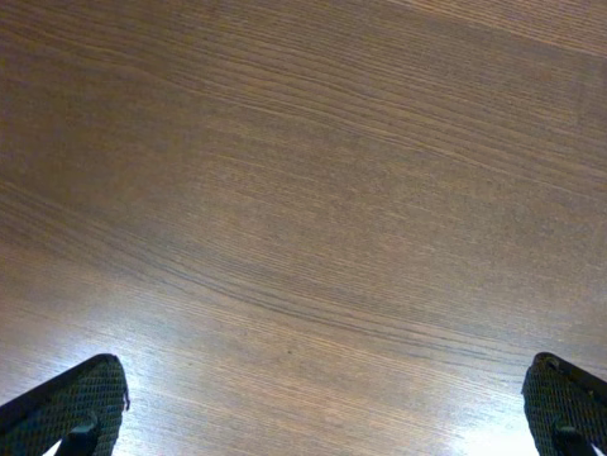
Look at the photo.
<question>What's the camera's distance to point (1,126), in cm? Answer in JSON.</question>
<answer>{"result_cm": 37.4}</answer>
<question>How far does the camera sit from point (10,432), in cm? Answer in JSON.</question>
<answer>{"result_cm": 6.5}</answer>
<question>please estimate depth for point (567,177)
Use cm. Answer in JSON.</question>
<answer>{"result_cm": 31.5}</answer>
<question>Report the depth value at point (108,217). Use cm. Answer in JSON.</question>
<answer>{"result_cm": 37.2}</answer>
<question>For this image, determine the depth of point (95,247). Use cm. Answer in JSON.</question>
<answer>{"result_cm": 37.7}</answer>
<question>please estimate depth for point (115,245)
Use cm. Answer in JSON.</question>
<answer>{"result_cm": 37.5}</answer>
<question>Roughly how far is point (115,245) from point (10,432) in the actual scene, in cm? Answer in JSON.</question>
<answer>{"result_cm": 33.2}</answer>
